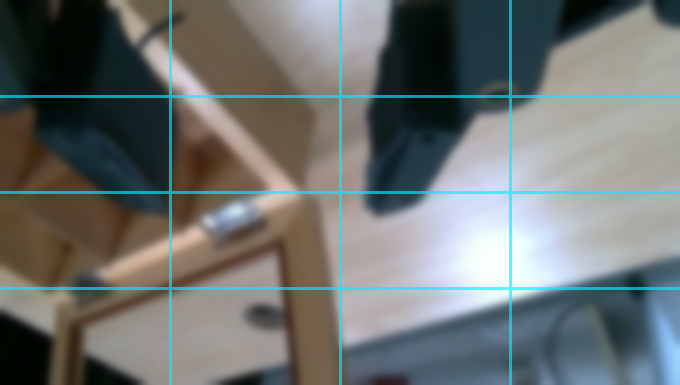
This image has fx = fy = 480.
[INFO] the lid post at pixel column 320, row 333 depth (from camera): 217mm
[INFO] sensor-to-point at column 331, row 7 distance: 252mm
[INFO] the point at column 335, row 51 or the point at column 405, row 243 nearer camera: the point at column 335, row 51
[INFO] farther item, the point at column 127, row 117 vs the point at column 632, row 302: the point at column 632, row 302
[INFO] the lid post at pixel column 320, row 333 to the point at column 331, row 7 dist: 166mm
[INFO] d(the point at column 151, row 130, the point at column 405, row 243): 309mm
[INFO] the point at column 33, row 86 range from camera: 69mm
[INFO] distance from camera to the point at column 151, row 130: 90mm
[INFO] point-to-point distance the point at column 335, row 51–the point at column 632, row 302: 1610mm
